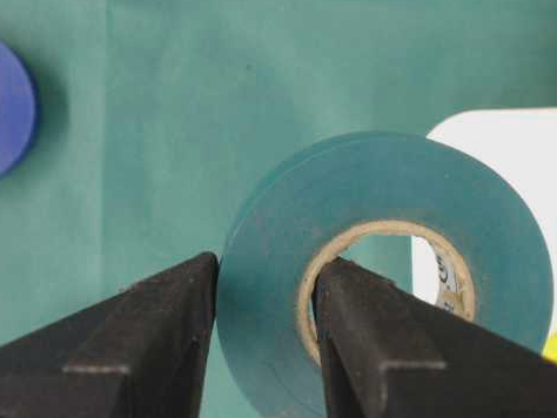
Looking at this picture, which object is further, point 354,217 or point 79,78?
point 79,78

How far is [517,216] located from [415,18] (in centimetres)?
24.8

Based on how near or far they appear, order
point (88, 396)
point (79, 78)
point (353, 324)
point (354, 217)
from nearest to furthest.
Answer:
point (88, 396), point (353, 324), point (354, 217), point (79, 78)

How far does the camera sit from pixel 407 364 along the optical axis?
9.1cm

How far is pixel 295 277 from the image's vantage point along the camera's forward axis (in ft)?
0.482

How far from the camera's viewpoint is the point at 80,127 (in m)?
0.365

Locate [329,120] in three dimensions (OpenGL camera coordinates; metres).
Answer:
(0.025, 0.044, -0.379)

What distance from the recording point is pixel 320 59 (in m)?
0.375

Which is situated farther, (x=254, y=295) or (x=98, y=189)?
(x=98, y=189)

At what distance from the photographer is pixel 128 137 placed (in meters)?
0.368

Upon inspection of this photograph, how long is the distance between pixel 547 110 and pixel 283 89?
122 millimetres

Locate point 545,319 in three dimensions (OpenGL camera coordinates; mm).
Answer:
(54, -22, -153)

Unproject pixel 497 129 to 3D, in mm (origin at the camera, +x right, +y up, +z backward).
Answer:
(98, 36, -346)

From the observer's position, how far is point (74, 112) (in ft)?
1.194

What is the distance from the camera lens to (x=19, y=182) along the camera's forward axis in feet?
1.196

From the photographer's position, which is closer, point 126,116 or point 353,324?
point 353,324

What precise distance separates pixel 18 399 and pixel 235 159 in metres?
0.298

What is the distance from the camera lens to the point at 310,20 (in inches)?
14.65

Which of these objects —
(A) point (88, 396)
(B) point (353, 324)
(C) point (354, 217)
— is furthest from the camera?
(C) point (354, 217)

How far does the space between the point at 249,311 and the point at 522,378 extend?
0.232 ft

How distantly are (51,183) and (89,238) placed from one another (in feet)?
0.105

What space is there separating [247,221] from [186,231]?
235 millimetres

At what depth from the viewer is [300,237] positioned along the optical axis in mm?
146
